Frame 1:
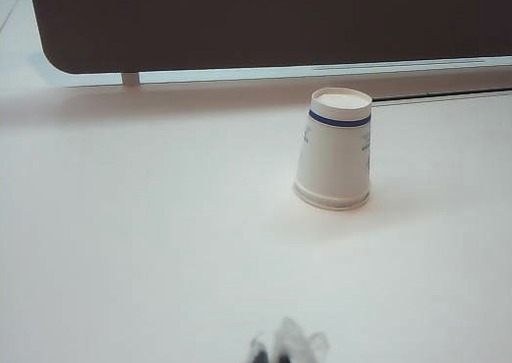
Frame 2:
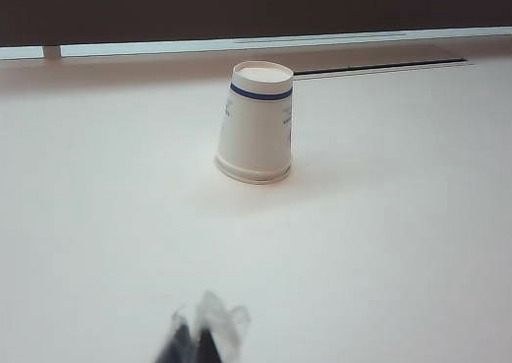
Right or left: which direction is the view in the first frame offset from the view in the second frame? left
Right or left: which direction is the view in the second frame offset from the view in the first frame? right
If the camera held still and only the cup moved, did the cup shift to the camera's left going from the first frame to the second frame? yes
